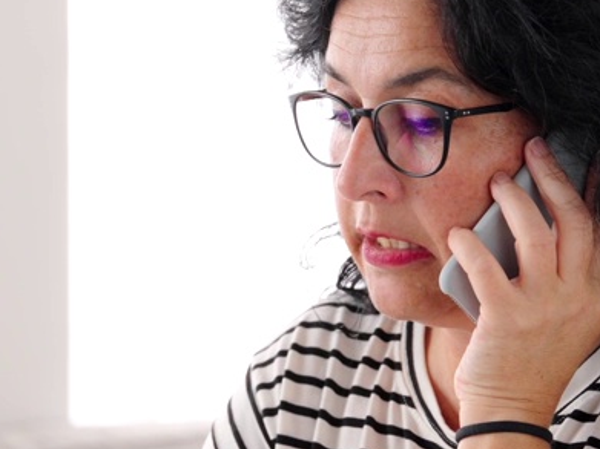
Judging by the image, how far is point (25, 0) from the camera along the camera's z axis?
10.5ft

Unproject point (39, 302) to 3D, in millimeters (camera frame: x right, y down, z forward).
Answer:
(-412, 123, 3219)

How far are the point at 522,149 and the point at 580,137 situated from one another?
42 millimetres

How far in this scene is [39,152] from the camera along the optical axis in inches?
127

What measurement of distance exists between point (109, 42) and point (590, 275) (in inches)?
80.3

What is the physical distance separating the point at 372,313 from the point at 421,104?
0.26m

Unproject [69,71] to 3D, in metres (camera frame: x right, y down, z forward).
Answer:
(-0.37, -0.25, 3.29)

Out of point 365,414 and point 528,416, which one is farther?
point 365,414

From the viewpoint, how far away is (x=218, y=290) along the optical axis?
3.51 meters

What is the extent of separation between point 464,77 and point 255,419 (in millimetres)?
334

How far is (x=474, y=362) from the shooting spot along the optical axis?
1335mm

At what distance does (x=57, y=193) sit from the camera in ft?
10.6

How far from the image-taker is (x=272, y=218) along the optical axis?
3579 millimetres

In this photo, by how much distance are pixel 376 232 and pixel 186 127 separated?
6.64ft

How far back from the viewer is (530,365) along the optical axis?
4.35 ft

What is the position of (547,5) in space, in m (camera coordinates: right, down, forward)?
(0.17, -0.15, 1.41)

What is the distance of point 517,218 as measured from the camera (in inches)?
54.4

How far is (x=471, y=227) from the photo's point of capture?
1437 millimetres

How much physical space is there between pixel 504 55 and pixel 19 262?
1.88m
